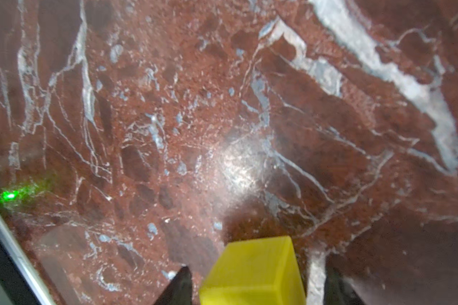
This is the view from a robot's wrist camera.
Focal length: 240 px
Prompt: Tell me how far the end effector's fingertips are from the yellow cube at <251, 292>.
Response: About 0.7 inches

